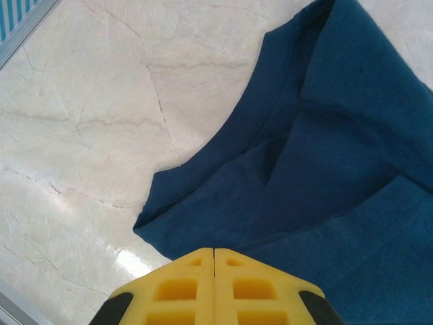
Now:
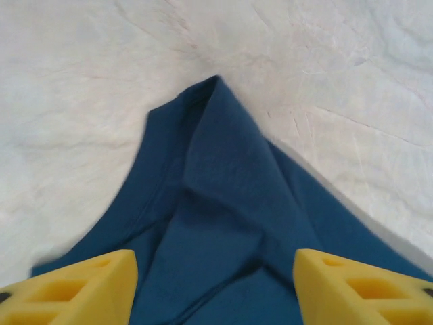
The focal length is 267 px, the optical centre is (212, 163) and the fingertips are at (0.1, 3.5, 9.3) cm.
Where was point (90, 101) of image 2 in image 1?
[211, 27]
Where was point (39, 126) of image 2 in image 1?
[166, 49]
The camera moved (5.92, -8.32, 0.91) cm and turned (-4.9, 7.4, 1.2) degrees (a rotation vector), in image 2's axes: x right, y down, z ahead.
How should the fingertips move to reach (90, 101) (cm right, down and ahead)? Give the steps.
Match in image 1: (211, 27)
Lens distortion: small
Without the rotation = (211, 27) rotated by (4.9, -7.4, -1.2) degrees = (172, -4)
Parallax in y = -4 − 101 = -105 px
Pixels from centre = -4 − 163 = -167 px
Depth = (focal length × move down − pixels from centre × move ahead) / parallax = (267 × (-8.32) − (-167) × 0.91) / (-105) = (-2221.44 − (-151.97)) / (-105) = -2069.47 / (-105) = 19.7 cm
Right of the camera = (x − centre x) × depth / focal length = (90 − 212) × 19.7 / 267 = -9.0 cm
Down from the camera = (y − centre y) × depth / focal length = (101 − 163) × 19.7 / 267 = -4.6 cm
Offset = (right, down, depth) − fingertips = (-9.0, -4.6, 19.7) − (0.1, 3.5, 9.3) = (-9.1, -8.1, 10.4) cm
Between the fingers? no
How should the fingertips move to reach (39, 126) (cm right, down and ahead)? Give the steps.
Match in image 1: (166, 49)
Lens distortion: small
Without the rotation = (166, 49) rotated by (4.9, -7.4, -1.2) degrees = (124, 18)
Parallax in y = 18 − 126 = -108 px
Pixels from centre = 18 − 163 = -145 px
Depth = (focal length × move down − pixels from centre × move ahead) / parallax = (267 × (-8.32) − (-145) × 0.91) / (-108) = (-2221.44 − (-131.95)) / (-108) = -2089.49 / (-108) = 19.3 cm
Right of the camera ≈ -12.7 cm
Down from the camera ≈ -2.7 cm
Offset = (right, down, depth) − fingertips = (-12.7, -2.7, 19.3) − (0.1, 3.5, 9.3) = (-12.8, -6.2, 10.0) cm
Between the fingers? no
